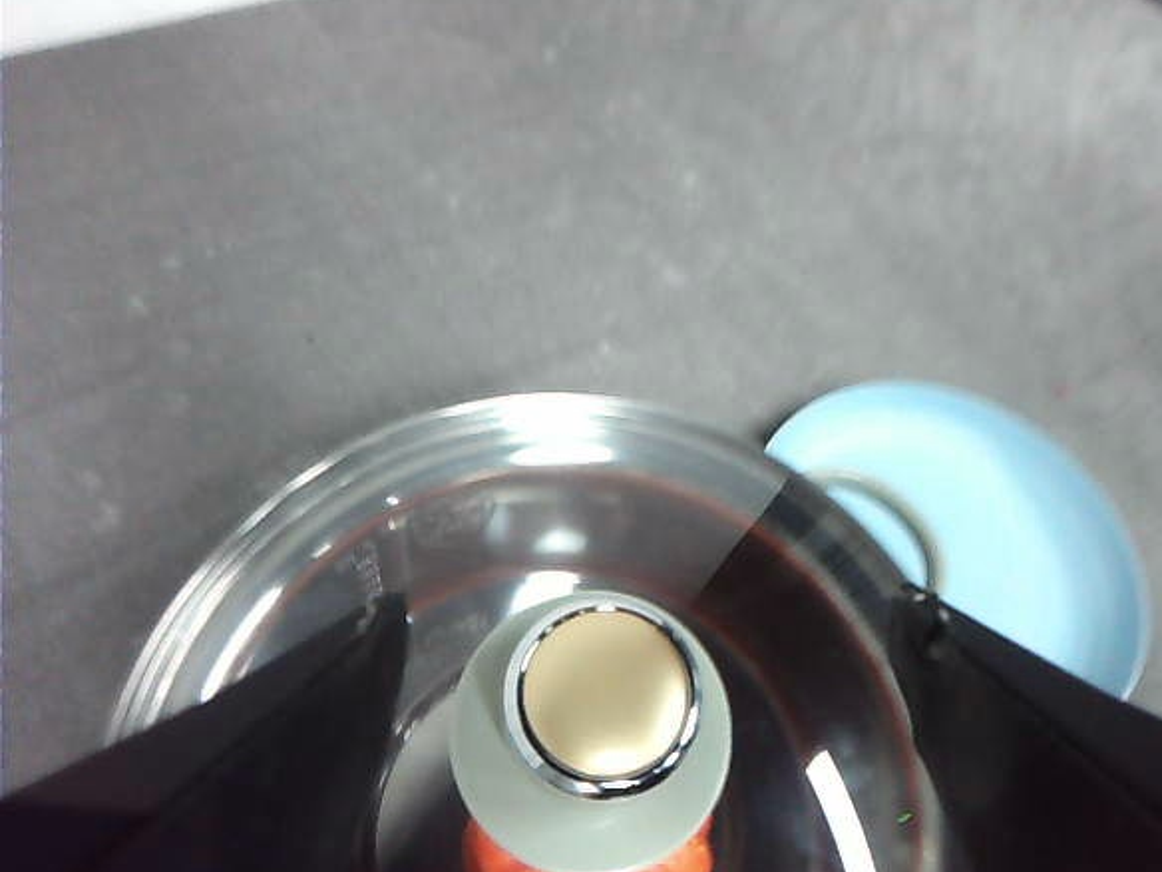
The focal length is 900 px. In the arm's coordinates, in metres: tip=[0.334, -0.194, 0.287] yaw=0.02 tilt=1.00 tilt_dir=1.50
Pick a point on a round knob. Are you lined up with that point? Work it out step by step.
Round knob: pixel (601, 699)
Going straight down, the gripper lands at: (603, 777)
Error right in the image ~ -0.001 m
Error up in the image ~ 0.016 m
Image right, in the arm's axes = (cos(yaw), sin(yaw)) = (cos(0.02), sin(0.02)) = (1.000, 0.020)
Image up, in the arm's axes = (-sin(yaw), cos(yaw)) = (-0.020, 1.000)
Move = error right * image right + error up * image up = -0.001 * (1.000, 0.020) + 0.016 * (-0.020, 1.000) = (-0.001, 0.016) m
New position = tip + move = (0.334, -0.194) + (-0.001, 0.016) = (0.333, -0.178) m
Length of the move = sqrt((-0.001)**2 + 0.016**2) = 0.016 m
Lined up (within 0.02 m)? 0.016 < 0.02, so yes
